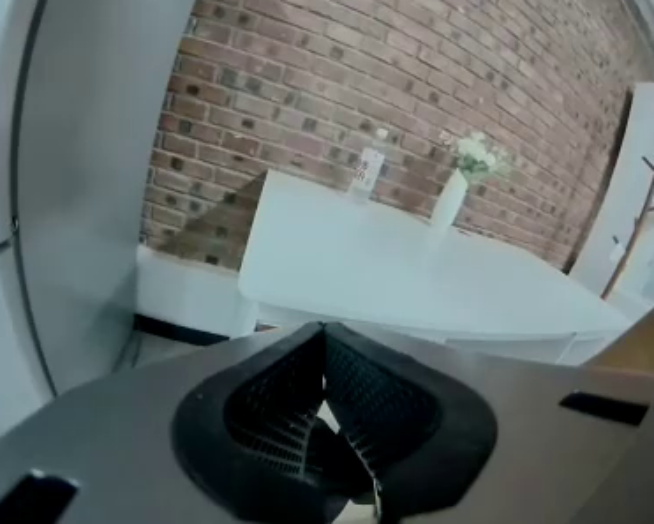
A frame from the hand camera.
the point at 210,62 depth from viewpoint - 21.9 inches
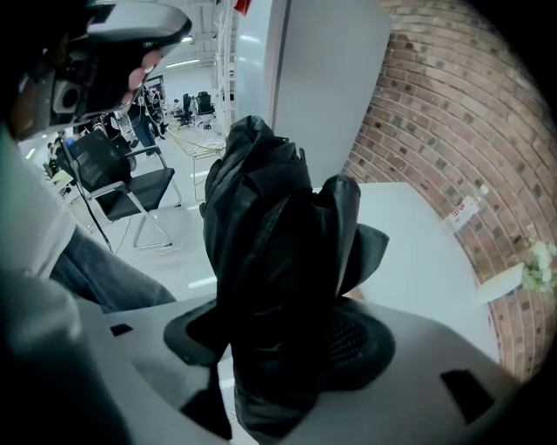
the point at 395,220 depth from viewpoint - 10.6 inches
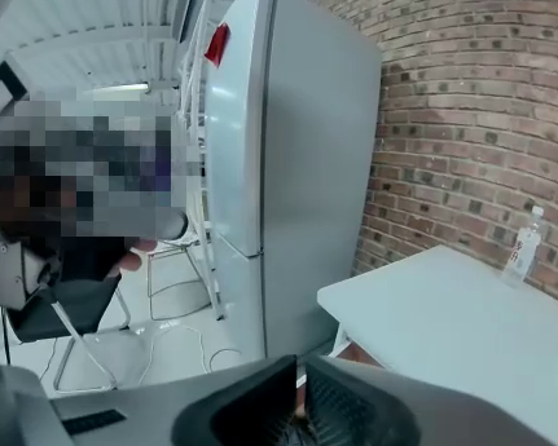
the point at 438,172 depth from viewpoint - 22.0 inches
